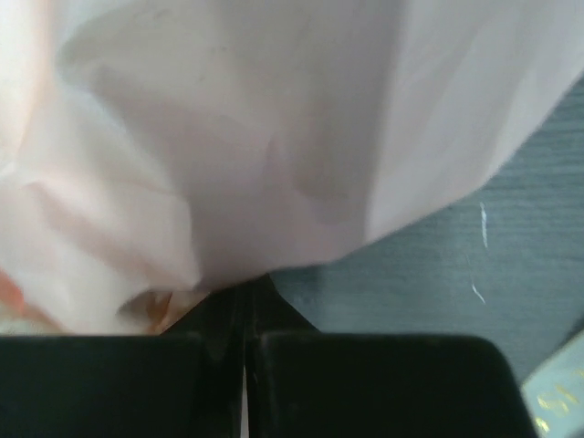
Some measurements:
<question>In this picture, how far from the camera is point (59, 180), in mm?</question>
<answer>102 millimetres or so.</answer>
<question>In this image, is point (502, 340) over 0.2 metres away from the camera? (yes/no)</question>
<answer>no</answer>
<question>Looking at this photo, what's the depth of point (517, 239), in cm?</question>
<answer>About 14.5 centimetres from the camera.</answer>
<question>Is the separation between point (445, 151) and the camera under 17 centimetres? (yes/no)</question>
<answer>yes</answer>
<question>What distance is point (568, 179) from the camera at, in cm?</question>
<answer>Estimated at 13.7 centimetres.</answer>
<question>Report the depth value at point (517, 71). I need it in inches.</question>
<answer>Depth: 4.8 inches.</answer>
